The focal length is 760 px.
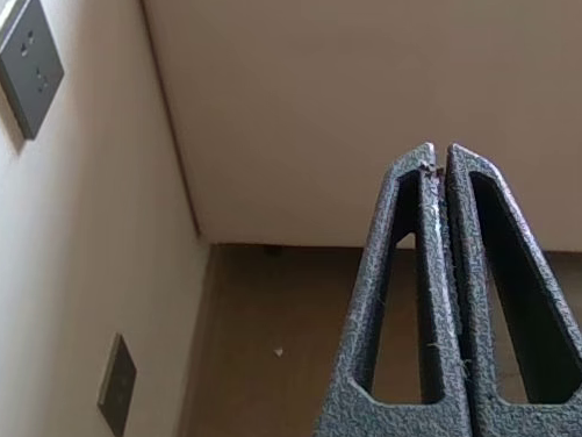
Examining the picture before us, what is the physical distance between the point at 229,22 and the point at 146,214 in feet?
0.81

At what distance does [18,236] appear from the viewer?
59.6cm

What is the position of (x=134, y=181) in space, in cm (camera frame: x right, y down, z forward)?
(-17.4, -4.1, 88.2)

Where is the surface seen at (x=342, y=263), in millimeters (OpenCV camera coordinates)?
(93, 81, 1369)

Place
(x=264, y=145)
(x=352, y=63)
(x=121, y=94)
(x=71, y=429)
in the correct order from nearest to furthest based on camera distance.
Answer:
(x=71, y=429) < (x=121, y=94) < (x=352, y=63) < (x=264, y=145)

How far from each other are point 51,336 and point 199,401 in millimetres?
578

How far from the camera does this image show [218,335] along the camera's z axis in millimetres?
1293

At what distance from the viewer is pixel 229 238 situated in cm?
121.5

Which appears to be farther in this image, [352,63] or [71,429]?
[352,63]

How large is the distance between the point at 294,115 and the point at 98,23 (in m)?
0.31

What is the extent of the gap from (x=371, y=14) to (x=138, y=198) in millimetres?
341

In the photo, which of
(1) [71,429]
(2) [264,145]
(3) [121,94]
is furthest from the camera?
(2) [264,145]

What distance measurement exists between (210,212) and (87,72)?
454 mm

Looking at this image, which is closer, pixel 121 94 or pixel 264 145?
pixel 121 94

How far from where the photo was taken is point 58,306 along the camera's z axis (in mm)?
675

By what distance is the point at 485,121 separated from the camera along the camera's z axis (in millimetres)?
978

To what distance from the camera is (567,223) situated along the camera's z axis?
3.672 feet

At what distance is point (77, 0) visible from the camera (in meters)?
0.70

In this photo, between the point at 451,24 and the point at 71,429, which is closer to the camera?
the point at 71,429

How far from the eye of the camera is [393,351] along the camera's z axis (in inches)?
48.98

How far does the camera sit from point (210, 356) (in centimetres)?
127.0

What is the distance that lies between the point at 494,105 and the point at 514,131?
2.25 inches

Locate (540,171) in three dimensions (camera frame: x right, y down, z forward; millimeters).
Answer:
(351, -65, 1039)
